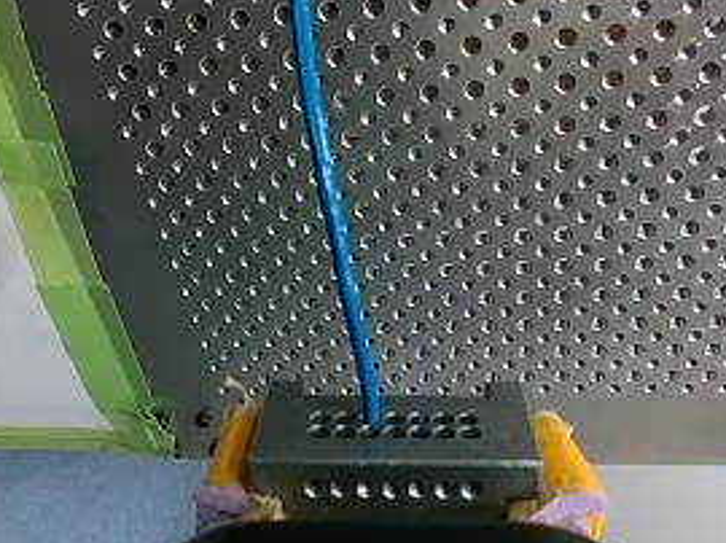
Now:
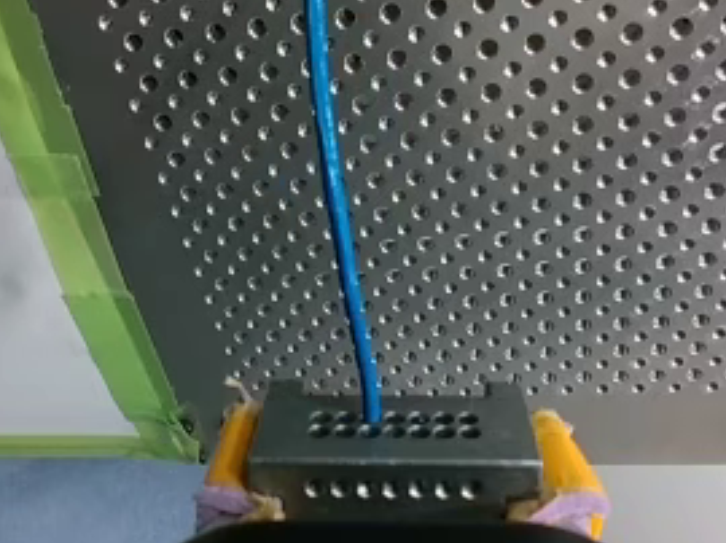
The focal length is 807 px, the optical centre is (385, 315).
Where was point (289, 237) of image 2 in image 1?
[268, 231]
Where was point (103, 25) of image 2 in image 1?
[82, 12]
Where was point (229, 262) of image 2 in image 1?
[207, 254]
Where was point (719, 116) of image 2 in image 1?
[700, 119]
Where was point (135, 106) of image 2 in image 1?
[114, 94]
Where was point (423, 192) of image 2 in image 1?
[404, 188]
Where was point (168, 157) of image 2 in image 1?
[146, 147]
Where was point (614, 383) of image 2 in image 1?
[591, 382]
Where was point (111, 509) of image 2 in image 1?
[83, 503]
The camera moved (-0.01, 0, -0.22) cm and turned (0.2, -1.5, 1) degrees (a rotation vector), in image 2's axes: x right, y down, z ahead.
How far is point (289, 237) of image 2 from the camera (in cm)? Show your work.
Match in image 1: (268, 231)
Lens distortion: small
Corrected for the turn = (268, 231) rotated by (-0.2, 1.5, -1) degrees = (288, 236)
Disparity in x = 288 - 289 = -1 px, too small to triangulate
Depth by eye: about 43.4 cm
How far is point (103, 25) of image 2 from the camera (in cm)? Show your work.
Match in image 1: (82, 12)
Lens distortion: small
Corrected for the turn = (82, 12) rotated by (-0.2, 1.5, -1) degrees = (101, 23)
Disparity in x = 101 - 103 = -2 px, too small to triangulate
Depth by eye: about 37.0 cm
